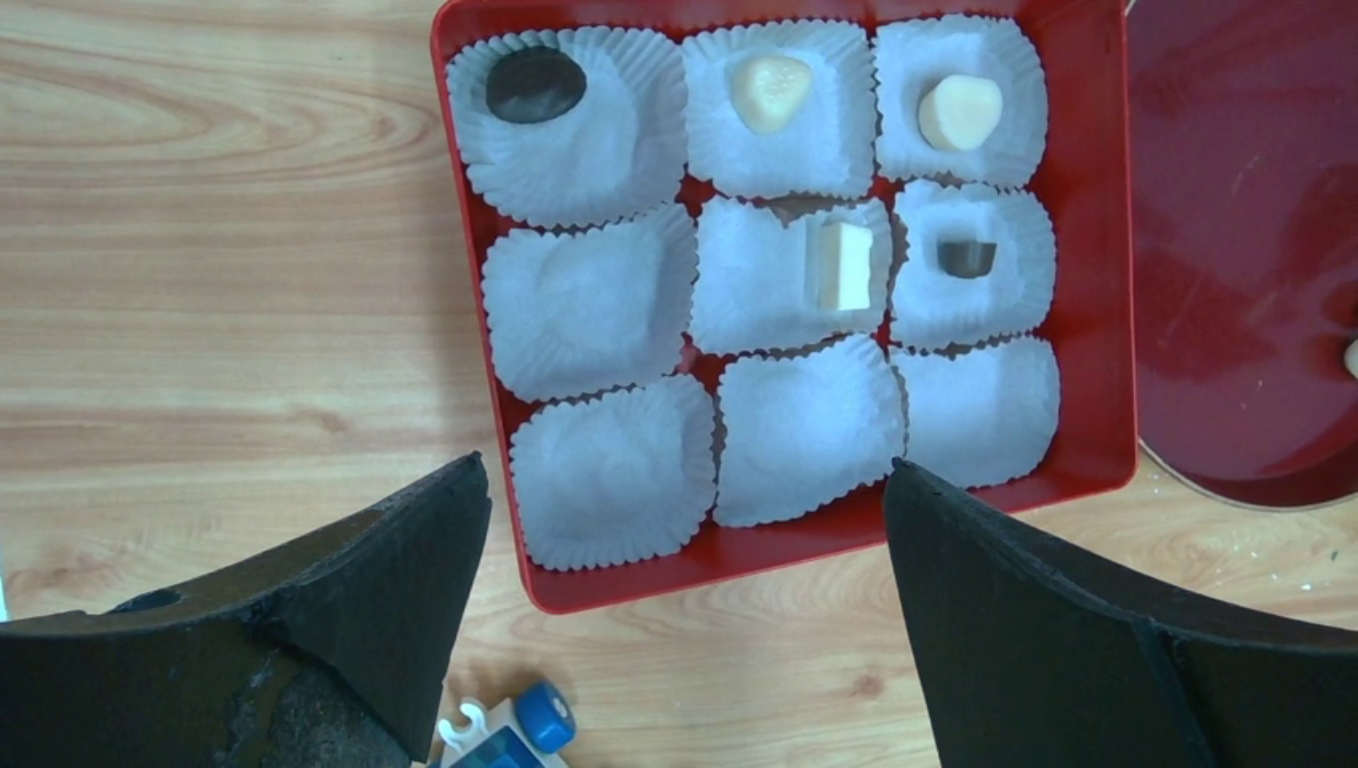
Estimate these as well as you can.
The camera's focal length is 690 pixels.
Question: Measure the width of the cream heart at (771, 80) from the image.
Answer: The real width of the cream heart at (771, 80) is roughly 0.03 meters.

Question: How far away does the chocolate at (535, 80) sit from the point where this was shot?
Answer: Looking through the camera, the chocolate at (535, 80) is about 0.25 meters away.

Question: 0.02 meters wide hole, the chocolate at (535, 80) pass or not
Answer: No.

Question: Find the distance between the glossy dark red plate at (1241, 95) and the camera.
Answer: Relative to the camera, the glossy dark red plate at (1241, 95) sits at a depth of 0.34 meters.

